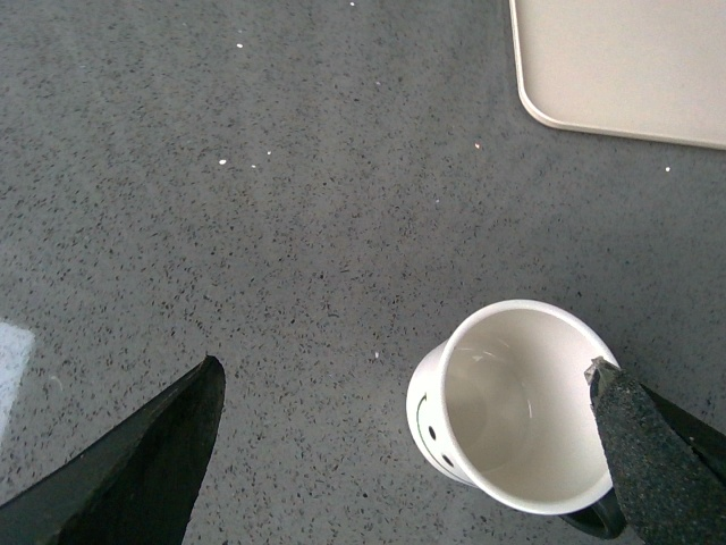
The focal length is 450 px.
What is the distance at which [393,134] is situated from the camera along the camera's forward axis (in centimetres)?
34.3

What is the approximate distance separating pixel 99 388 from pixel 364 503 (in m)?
0.165

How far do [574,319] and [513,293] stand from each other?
0.317 feet

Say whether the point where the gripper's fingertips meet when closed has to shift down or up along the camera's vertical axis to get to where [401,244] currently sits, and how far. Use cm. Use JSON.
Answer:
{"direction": "up", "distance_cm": 4.5}

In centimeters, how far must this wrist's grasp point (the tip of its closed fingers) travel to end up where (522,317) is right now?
13.9

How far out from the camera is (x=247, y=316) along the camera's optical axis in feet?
0.926

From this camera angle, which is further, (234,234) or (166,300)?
(234,234)

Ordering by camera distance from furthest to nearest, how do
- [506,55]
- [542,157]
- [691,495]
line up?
[506,55] → [542,157] → [691,495]

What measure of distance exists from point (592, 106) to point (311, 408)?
33.4cm

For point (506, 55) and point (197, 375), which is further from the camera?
point (506, 55)

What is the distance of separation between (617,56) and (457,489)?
394 mm

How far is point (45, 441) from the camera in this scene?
243mm

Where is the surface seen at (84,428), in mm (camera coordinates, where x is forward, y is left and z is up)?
(247, 153, -82)

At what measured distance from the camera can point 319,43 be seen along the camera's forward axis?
0.367 meters

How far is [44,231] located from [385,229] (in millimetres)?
218

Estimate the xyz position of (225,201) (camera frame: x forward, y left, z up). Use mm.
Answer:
(306, 93, 53)

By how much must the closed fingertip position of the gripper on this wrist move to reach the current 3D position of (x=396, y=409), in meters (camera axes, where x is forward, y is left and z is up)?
(0.176, -0.012, -0.058)

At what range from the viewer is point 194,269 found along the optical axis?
286 millimetres

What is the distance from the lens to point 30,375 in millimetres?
253

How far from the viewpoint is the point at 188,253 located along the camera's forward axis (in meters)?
0.289

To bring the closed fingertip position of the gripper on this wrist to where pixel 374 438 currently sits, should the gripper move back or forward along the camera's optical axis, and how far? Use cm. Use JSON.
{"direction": "forward", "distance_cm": 16.9}

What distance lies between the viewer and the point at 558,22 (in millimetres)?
411

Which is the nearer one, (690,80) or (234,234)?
(234,234)

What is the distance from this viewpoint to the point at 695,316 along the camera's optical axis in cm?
32.3

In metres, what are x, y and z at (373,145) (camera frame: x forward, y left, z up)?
(0.337, -0.009, 0.099)

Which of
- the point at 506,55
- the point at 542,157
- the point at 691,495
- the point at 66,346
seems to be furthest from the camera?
the point at 506,55

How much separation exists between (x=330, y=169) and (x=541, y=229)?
0.160 m
